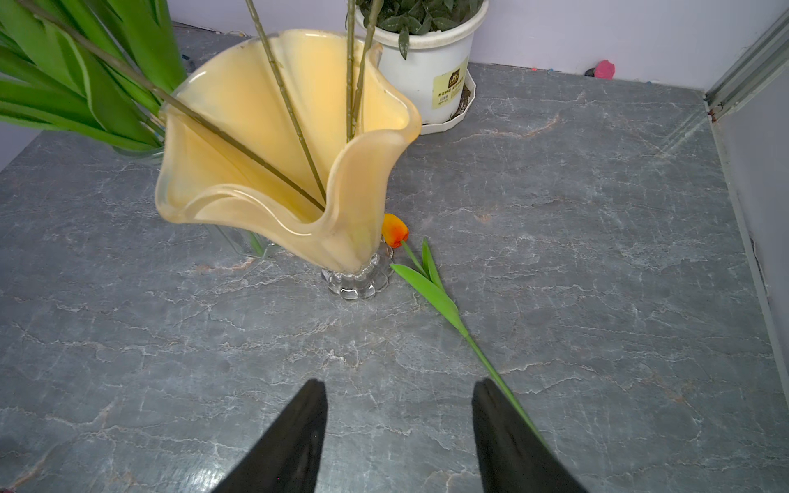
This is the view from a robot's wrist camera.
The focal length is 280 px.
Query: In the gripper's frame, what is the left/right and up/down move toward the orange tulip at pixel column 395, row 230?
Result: Go 0.4 centimeters to the left and 5.5 centimeters down.
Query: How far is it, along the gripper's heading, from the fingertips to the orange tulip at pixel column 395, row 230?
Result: 24.7 centimeters more.
